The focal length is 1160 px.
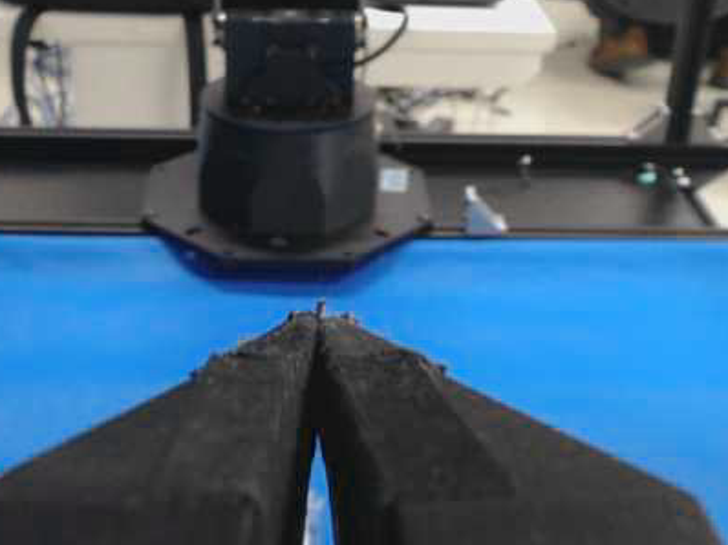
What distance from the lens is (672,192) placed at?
2.993ft

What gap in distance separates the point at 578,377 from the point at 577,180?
277 millimetres

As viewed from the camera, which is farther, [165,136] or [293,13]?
[165,136]

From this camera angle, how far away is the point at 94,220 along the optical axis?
0.82m

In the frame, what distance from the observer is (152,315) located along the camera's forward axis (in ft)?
2.36

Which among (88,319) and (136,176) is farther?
(136,176)

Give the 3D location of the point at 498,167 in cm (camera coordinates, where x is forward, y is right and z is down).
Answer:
(93.5, 10.6, -8.3)

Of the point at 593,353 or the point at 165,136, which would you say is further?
the point at 165,136

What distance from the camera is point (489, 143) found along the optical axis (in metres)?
0.94

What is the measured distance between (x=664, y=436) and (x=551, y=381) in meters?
0.07

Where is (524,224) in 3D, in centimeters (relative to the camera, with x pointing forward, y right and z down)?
(84.8, 11.4, -3.5)

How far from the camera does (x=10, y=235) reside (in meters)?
0.80

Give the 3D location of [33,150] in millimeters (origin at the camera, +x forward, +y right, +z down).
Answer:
(906, -260, -96)

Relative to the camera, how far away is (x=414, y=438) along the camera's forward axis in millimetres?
101

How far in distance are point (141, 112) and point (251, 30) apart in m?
0.83

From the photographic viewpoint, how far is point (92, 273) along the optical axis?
0.76m

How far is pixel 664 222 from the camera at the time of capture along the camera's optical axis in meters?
0.86

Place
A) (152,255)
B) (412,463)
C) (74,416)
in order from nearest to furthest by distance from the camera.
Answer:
(412,463), (74,416), (152,255)

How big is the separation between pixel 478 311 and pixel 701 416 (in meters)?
0.15

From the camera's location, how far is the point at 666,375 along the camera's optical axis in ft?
2.26

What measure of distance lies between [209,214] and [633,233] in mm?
300

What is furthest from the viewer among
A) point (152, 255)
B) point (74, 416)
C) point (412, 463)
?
point (152, 255)

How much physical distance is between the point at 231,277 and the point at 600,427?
259mm
